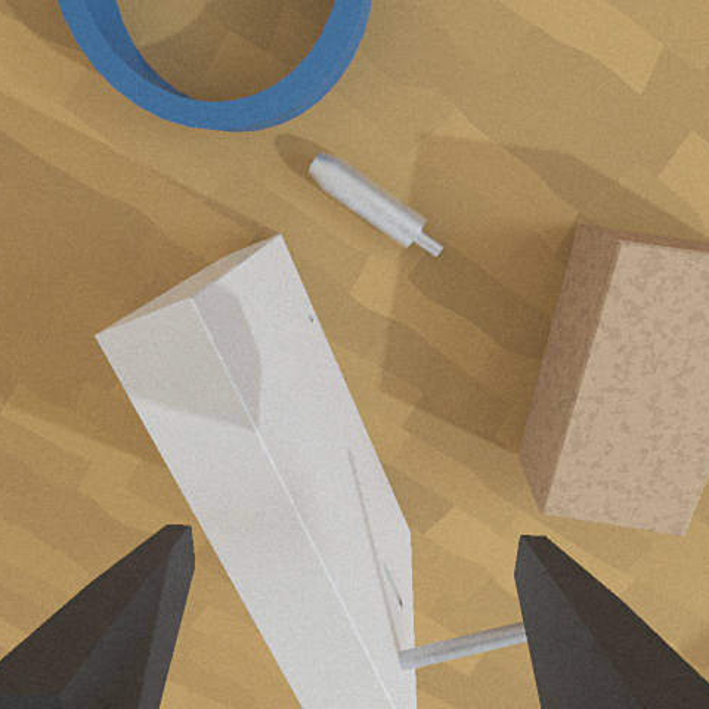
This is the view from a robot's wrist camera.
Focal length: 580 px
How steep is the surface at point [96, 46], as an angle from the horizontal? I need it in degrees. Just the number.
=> 1
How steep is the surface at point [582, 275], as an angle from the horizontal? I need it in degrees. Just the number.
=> 90
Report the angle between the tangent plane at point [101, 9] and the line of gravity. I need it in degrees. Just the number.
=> 0
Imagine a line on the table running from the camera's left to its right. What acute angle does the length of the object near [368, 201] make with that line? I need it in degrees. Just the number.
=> 34
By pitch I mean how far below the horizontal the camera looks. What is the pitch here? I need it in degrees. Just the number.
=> 70
